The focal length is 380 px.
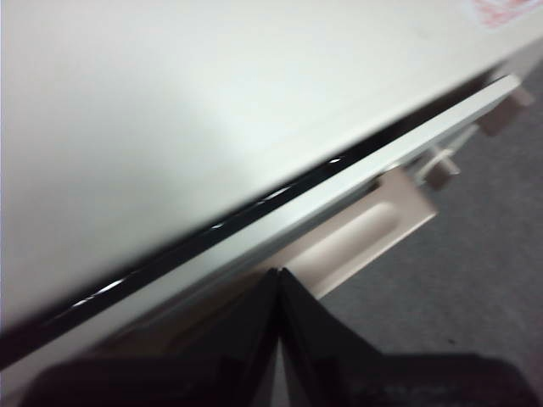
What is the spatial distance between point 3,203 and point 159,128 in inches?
1.99

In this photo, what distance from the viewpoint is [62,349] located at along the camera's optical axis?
106mm

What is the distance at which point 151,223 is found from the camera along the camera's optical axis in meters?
0.122

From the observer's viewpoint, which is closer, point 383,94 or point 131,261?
point 131,261

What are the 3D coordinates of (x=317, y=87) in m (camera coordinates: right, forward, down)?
(0.015, 0.144, -0.043)

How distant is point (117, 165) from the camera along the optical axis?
123 millimetres

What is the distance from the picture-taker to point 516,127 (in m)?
0.432

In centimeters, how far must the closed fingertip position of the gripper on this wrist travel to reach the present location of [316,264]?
2.1

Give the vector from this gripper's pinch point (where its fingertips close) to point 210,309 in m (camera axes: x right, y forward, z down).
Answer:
(-0.024, 0.007, 0.006)

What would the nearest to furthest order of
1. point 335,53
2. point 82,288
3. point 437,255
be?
1. point 82,288
2. point 335,53
3. point 437,255

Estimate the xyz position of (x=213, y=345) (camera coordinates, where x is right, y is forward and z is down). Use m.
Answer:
(-0.014, 0.083, 0.030)

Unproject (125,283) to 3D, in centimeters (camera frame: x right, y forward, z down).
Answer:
(-4.6, 11.8, 2.4)

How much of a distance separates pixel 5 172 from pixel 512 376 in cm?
13.3

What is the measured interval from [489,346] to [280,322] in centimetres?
28.2

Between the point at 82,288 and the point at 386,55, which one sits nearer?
the point at 82,288

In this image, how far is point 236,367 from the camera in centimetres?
6.9

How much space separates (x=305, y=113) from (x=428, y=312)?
0.838 feet

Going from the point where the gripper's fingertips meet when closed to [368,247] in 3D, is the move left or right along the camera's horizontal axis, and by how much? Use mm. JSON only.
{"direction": "right", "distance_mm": 32}

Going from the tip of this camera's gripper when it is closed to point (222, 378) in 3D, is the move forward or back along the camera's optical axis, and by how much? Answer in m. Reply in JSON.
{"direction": "back", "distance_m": 0.064}

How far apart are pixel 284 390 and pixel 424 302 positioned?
140mm

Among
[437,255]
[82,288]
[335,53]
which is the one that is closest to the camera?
[82,288]

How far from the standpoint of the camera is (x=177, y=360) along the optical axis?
57mm

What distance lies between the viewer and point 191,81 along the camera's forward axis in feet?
0.442

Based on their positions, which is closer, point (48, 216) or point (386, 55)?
point (48, 216)

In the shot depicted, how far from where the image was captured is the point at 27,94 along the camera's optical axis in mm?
121

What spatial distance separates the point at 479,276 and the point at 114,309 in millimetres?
332

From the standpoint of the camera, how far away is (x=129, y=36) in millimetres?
133
